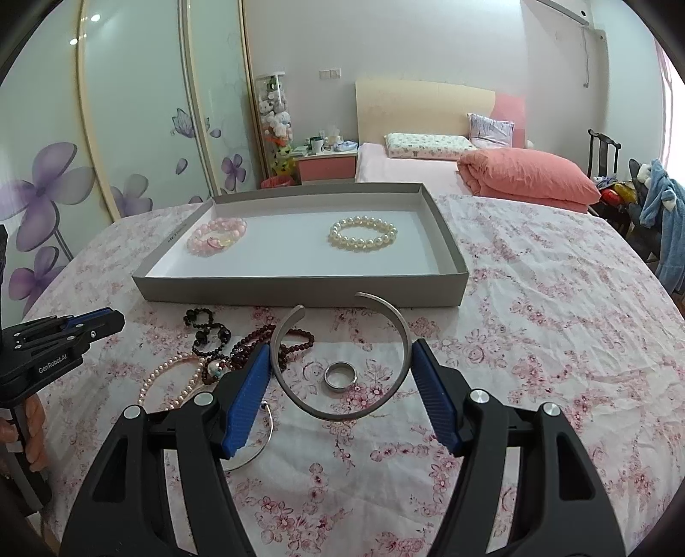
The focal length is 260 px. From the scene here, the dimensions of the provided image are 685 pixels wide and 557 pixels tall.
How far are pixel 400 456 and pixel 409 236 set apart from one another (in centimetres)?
22.7

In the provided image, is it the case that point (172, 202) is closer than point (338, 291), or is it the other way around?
point (338, 291)

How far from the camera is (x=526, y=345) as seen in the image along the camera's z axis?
0.162 metres

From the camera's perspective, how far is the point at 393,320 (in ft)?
0.437

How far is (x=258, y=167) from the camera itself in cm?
209.6

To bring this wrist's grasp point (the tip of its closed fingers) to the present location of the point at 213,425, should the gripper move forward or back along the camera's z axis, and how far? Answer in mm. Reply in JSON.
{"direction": "back", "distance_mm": 64}

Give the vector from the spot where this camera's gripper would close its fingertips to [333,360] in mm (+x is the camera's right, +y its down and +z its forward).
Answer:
(-7, 20, 46)

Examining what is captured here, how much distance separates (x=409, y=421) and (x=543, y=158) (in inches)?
54.48

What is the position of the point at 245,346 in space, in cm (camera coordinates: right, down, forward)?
(-7.2, 5.1, 18.3)

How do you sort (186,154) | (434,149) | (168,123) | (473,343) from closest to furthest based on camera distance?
(473,343)
(168,123)
(186,154)
(434,149)

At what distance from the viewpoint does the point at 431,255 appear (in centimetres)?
25.8

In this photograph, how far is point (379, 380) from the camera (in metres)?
0.160

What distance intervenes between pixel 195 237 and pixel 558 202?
4.453ft

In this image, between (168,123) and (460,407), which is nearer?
(460,407)

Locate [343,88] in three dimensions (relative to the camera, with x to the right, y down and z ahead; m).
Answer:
(0.012, -1.539, 1.741)

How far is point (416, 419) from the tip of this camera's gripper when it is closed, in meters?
0.064

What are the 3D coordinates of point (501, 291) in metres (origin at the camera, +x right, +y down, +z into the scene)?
(0.146, 0.012, 0.211)

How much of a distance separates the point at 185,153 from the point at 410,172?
1.297 m

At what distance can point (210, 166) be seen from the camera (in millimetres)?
1403

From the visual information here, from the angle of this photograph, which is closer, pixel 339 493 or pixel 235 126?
pixel 339 493

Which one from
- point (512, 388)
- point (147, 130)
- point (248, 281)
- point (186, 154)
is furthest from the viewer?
point (186, 154)

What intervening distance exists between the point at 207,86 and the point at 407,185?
1.690 metres

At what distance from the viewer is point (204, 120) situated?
1246 mm

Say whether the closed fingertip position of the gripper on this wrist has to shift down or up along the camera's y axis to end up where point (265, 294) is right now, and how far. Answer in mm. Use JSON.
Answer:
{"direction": "up", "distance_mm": 23}

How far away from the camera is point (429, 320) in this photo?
19.5 cm

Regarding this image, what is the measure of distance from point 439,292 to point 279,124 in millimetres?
2088

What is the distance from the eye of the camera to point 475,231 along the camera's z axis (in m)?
0.296
